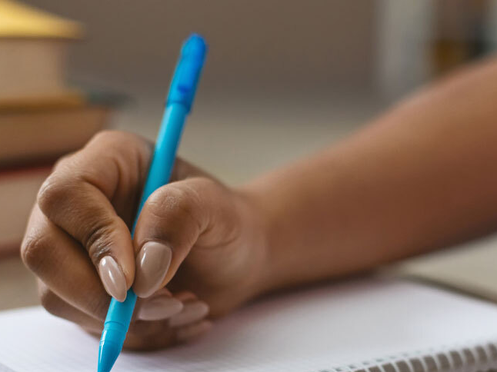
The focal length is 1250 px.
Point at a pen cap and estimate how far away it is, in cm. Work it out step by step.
Pixel: (188, 71)
Opposite edges: (178, 103), (198, 34)
Apparent size = sqrt((198 - 178)**2 + (103 - 34)**2) = 72 px
True size ~ 2.9 cm
Depth = focal length * true size / apparent size = 1250 * 2.9 / 72 = 50.3 cm
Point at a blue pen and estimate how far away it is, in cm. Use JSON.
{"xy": [156, 181], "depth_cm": 48.0}
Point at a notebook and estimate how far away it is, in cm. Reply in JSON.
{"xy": [259, 355], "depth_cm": 47.2}
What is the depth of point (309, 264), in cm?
56.9
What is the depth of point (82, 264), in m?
0.446
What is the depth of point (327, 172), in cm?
59.7
